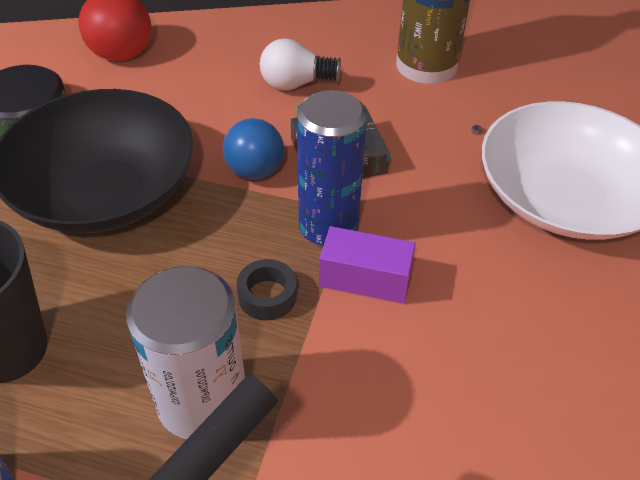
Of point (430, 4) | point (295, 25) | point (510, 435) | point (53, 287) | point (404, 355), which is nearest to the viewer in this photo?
point (510, 435)

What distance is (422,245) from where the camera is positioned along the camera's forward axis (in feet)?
2.079

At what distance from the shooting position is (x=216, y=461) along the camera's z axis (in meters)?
0.366

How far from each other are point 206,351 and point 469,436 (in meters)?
0.209

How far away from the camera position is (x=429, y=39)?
2.441ft

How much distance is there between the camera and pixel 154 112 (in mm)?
691

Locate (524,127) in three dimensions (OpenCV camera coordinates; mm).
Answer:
(198, -109, 702)

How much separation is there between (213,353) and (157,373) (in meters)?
0.039

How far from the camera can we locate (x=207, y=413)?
0.481 m

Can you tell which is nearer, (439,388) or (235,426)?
(235,426)

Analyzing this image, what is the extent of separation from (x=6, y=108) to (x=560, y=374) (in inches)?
21.84

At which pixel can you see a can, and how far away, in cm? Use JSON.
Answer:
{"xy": [186, 344], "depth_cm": 42.2}

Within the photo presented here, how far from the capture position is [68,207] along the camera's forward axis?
25.69 inches

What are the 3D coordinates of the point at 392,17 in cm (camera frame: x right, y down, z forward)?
(8.7, -26.8, 86.9)

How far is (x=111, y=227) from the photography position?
0.599 m

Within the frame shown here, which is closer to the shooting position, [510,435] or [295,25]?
[510,435]

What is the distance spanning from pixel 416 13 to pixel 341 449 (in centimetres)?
44.4

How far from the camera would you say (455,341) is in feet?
1.867
